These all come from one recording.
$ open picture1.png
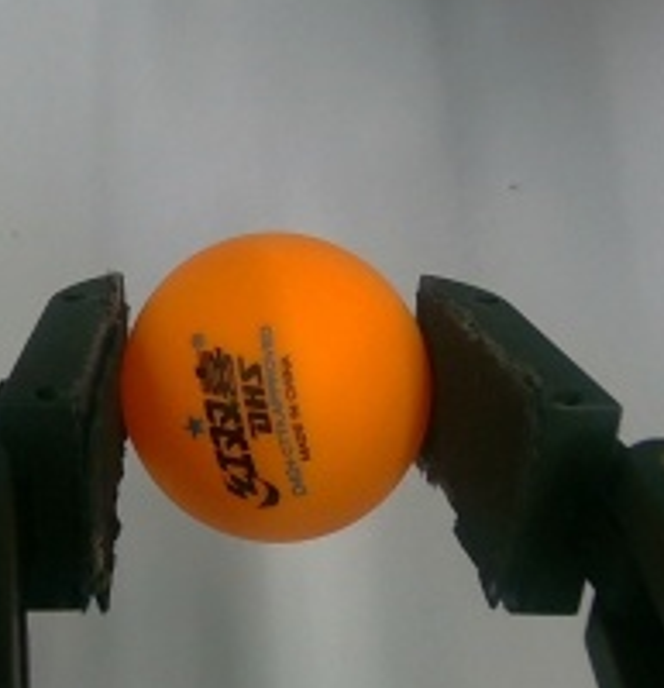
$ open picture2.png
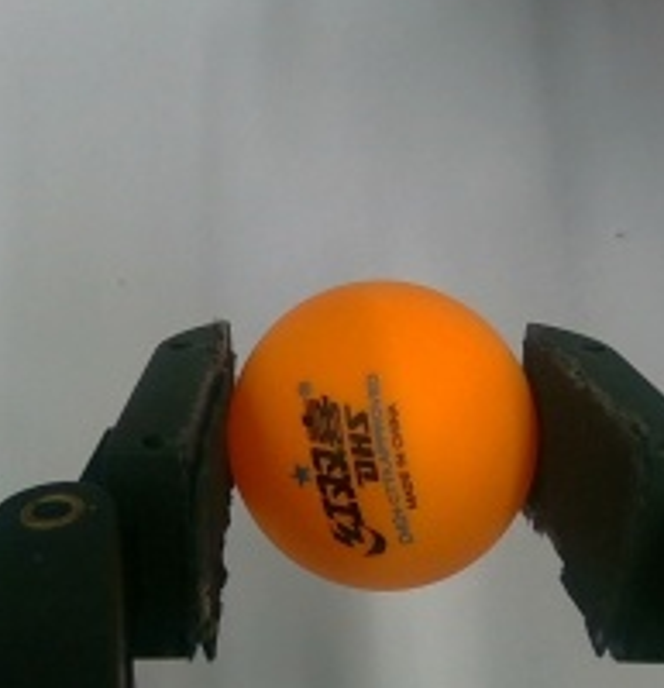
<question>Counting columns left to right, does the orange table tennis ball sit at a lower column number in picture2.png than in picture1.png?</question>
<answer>No.</answer>
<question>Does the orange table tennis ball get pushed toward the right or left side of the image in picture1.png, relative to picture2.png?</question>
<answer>Left.</answer>
